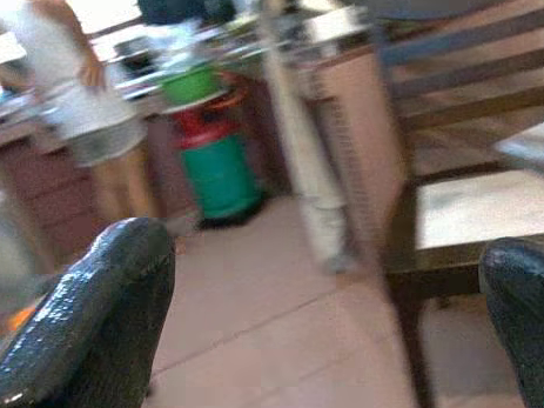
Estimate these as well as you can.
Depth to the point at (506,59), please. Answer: 95.1cm
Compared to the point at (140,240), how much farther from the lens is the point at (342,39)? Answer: 99.8cm
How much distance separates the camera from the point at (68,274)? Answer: 7.6cm
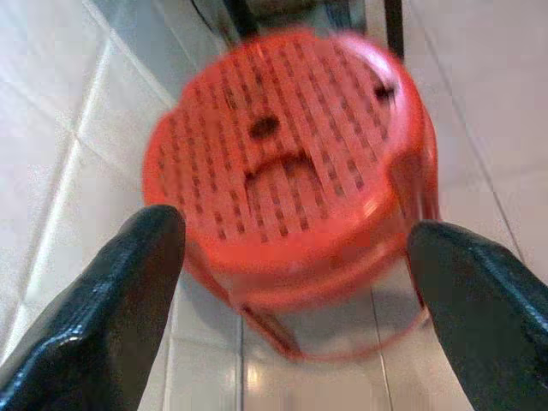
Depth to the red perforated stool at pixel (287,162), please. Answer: 33.7cm
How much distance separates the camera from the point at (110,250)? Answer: 7.3cm
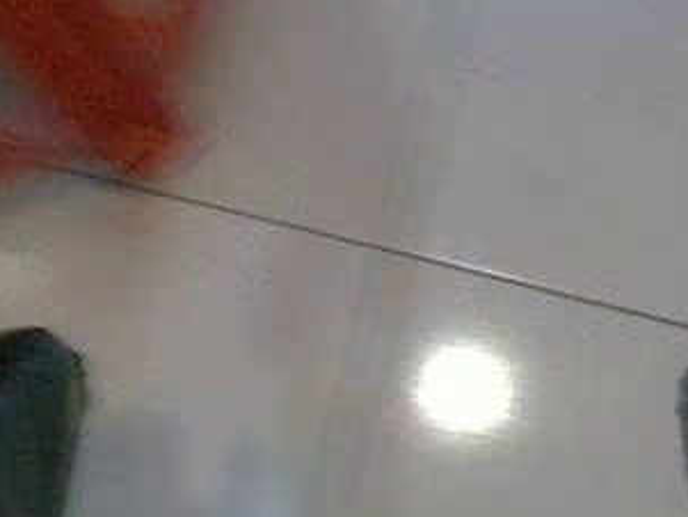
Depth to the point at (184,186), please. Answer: 69.6cm
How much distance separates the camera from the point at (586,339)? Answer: 67.8cm
